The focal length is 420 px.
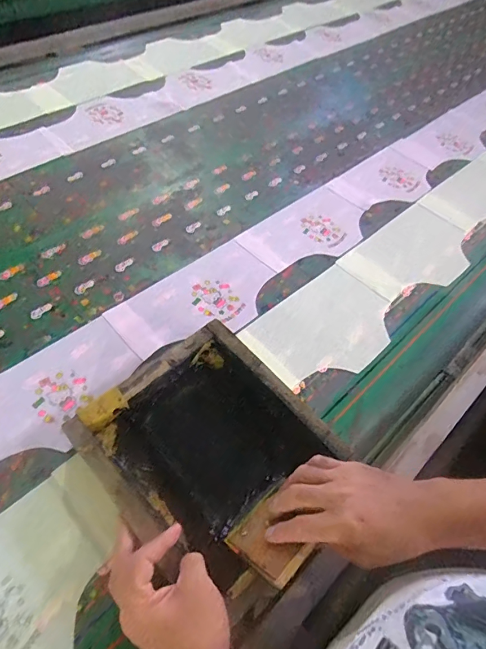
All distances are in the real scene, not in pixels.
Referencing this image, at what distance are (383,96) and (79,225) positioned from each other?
0.902 meters

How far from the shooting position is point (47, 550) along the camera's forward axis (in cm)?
47.1

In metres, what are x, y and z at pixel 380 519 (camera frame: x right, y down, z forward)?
(0.128, 0.181, 0.395)

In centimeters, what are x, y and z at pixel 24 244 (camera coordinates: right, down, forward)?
(-38.1, -13.9, 74.0)

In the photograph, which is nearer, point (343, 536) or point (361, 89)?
point (343, 536)

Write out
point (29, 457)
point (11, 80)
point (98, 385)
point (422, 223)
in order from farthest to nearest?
point (11, 80)
point (422, 223)
point (98, 385)
point (29, 457)

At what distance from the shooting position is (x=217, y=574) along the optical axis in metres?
0.480

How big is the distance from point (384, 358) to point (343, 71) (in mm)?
964

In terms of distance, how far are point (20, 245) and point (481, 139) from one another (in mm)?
1157

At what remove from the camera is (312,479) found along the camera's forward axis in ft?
1.433

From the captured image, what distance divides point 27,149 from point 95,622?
0.867 metres

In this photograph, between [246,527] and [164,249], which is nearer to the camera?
[246,527]

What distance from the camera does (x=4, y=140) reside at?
2.936ft

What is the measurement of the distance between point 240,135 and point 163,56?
378 mm

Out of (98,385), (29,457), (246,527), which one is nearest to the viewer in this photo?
(246,527)

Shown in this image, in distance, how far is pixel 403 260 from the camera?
787mm

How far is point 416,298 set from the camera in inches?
29.42

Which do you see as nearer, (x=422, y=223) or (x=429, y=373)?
(x=429, y=373)

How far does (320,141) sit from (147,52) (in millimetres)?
545

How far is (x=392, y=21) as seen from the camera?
1543 millimetres

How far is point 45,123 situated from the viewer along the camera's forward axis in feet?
3.118

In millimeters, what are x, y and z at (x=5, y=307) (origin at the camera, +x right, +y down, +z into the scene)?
(-368, -27, 658)

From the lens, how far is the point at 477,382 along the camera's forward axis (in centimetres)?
65.8
